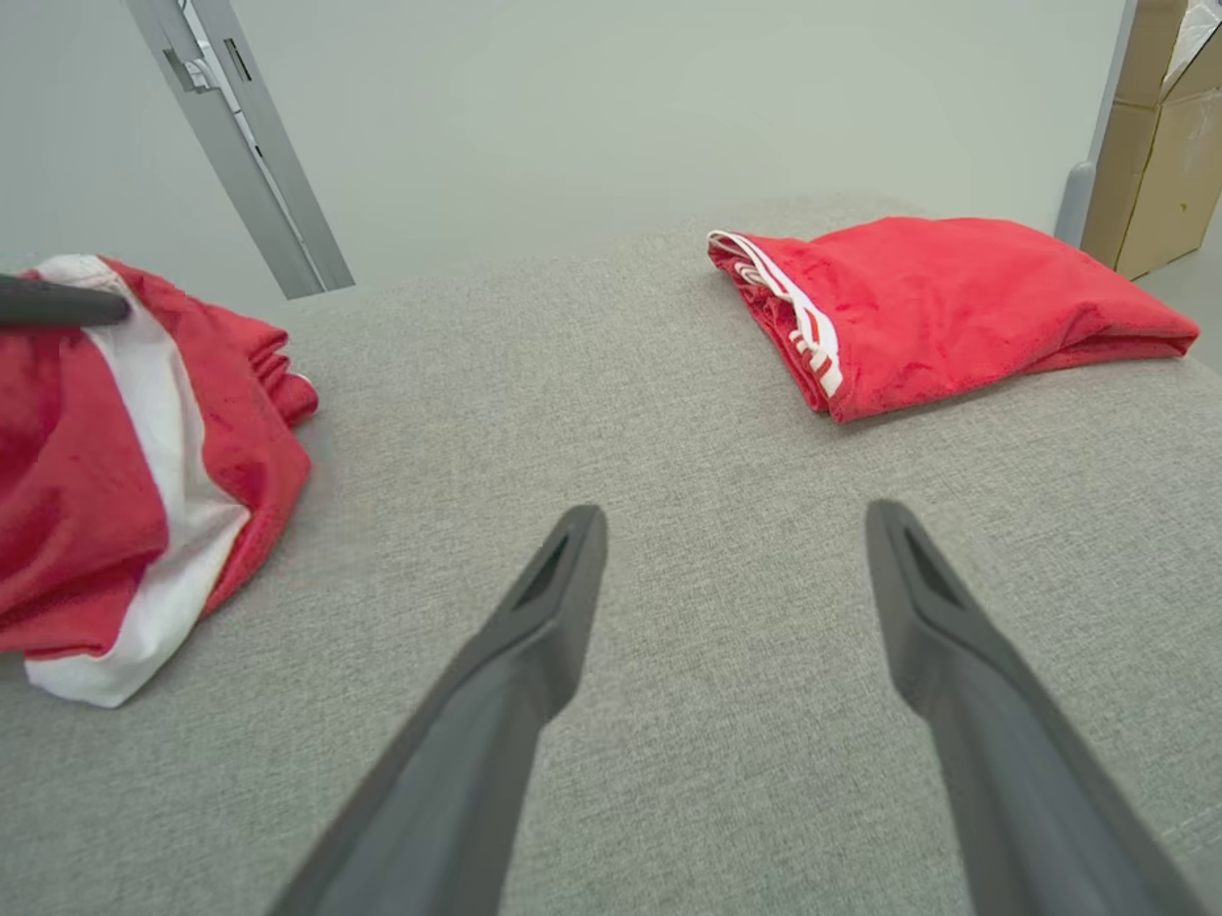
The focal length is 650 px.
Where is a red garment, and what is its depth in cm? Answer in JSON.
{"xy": [88, 461], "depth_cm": 19.8}
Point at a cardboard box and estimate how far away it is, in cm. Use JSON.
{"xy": [1180, 116], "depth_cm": 94.9}
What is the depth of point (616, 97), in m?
0.684
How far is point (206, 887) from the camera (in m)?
0.168
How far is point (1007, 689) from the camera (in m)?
0.073
